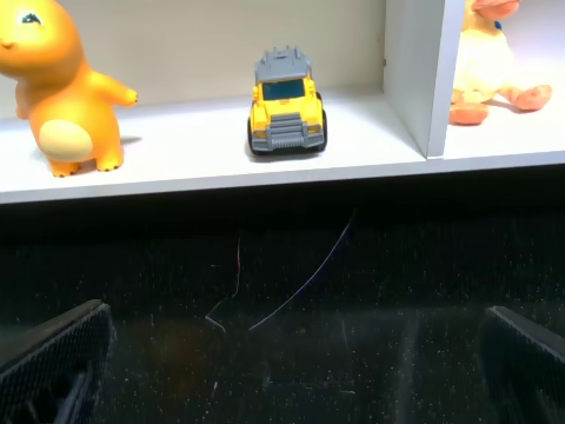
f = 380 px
the surface at (151, 144) vs the surface at (485, 398), which is further away

the surface at (151, 144)

Say the depth of the surface at (438, 214). Use centimetres. Round it. Don't use digits.

thirty-nine centimetres

What's the depth of the surface at (272, 44) in this frame? Use centimetres. Round it. Don't use digits.

forty-three centimetres

Is the surface at (462, 77) at less than 74 centimetres from the camera? Reply YES or NO.

YES

